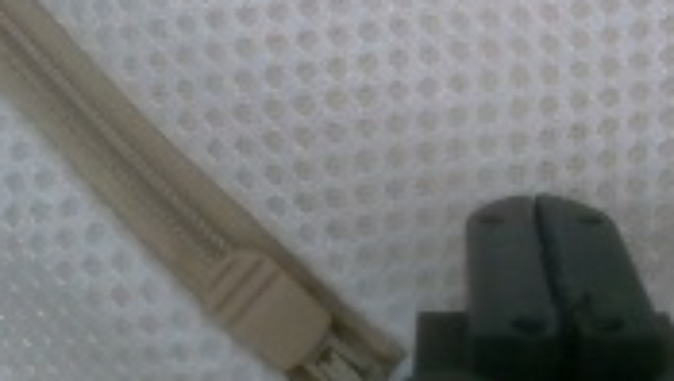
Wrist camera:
Query: what is distance of the spot at (425, 279) to the camera
In mm, please. A rough figure will do.
Result: The camera is 108 millimeters from the spot at (425, 279).
Query: How far into the scene is the spot at (502, 336), counting from the camera in mm? A rough figure will do.
Result: 71 millimeters from the camera.
Query: what depth is the spot at (637, 78) at
In mm, please. A rough figure will do.
Result: It's 110 millimeters away.
Query: Need to know the nearer one: the spot at (132, 209) or the spot at (602, 244).
Result: Looks like the spot at (602, 244).
Query: Estimate the camera's range to the spot at (518, 152). In mm, please. A rough figure will do.
Result: Approximately 114 millimeters.
Query: Let me know the depth of the spot at (521, 359). In mm, please. A rough figure will do.
Result: Maybe 70 millimeters.
Query: Please estimate how far the spot at (637, 78) lies from the spot at (425, 279). In mm, please. A rough figure will do.
Result: They're about 40 millimeters apart.
